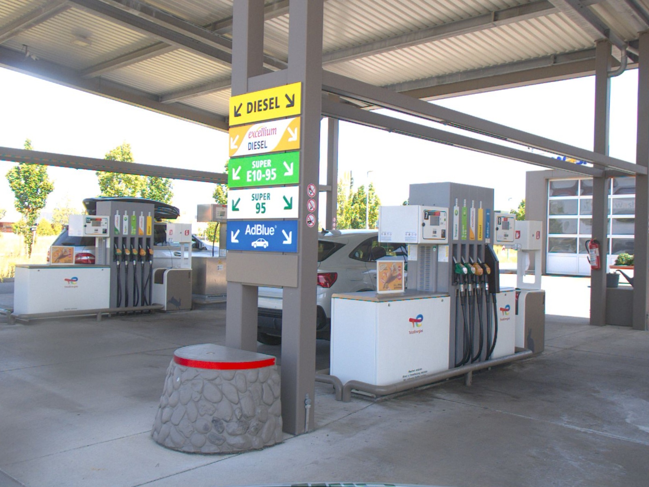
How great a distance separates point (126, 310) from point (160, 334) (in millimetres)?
2140

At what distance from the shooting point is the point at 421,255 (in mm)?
7109

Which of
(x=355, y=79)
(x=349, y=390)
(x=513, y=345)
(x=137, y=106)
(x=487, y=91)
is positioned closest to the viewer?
(x=355, y=79)

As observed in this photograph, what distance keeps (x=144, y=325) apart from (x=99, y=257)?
201 centimetres

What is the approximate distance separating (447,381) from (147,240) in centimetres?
718

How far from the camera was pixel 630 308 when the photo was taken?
1139cm

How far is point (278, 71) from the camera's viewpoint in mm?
5124

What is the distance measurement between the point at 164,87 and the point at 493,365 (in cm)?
1378

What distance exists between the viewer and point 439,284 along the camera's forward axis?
22.7 feet

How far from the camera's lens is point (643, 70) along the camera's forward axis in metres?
10.9

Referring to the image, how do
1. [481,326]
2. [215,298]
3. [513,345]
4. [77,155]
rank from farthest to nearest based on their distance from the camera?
1. [215,298]
2. [77,155]
3. [513,345]
4. [481,326]

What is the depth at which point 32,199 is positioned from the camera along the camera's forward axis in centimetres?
3071

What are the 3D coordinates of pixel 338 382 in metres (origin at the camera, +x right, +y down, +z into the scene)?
(0.13, 1.24, 6.14)

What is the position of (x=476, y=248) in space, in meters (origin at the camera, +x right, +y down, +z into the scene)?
(1.64, 0.05, 7.12)

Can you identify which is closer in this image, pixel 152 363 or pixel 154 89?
pixel 152 363

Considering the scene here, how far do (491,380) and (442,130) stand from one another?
8.93ft

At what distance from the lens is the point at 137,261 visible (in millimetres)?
11821

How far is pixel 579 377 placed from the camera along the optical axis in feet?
23.5

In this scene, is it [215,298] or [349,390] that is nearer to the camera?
[349,390]

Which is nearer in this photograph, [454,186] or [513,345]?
[454,186]

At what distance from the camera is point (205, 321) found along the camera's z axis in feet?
36.9

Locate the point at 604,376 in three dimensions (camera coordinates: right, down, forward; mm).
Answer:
(3037, 1376, 7195)

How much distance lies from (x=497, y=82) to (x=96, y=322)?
942cm
